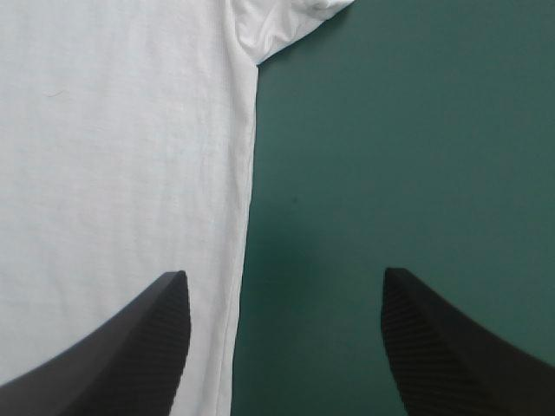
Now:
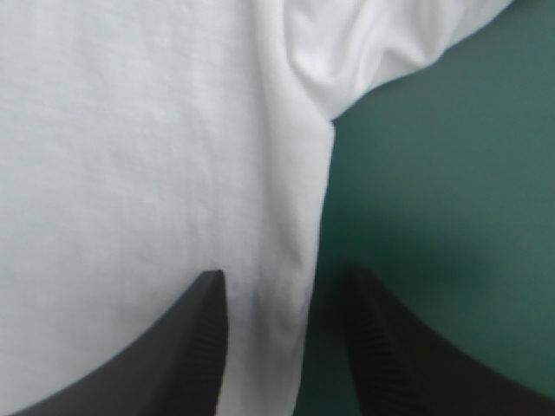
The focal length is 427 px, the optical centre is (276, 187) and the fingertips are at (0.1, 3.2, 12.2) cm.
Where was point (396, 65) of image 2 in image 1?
[279, 43]
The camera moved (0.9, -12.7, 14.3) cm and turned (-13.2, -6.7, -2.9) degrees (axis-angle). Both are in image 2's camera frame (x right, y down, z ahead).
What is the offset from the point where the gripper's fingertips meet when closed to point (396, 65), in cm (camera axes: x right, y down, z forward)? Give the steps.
Match in image 1: (279, 43)
Lens distortion: small
Without the rotation = (279, 43) rotated by (13.2, 6.7, 2.9) degrees = (344, -78)
Shift in y = -78 - 65 = -143 px
Pixels from centre = -78 - 187 = -265 px
Depth = (focal length * move down - pixels from centre * move ahead) / shift = (427 * (-12.7) - (-265) * 14.3) / (-143) = (-5422.9 - (-3789.5)) / (-143) = -1633.4 / (-143) = 11.4 cm
Right of the camera = (x - centre x) * depth / focal length = (396 - 276) * 11.4 / 427 = 3.2 cm
Down from the camera = (y - centre y) * depth / focal length = (65 - 187) * 11.4 / 427 = -3.3 cm
From the fingertips = (right, down, depth) - fingertips = (3.2, -3.3, 11.4) - (0.1, 3.2, 12.2) = (3.1, -6.5, -0.8) cm
Between the fingers? no
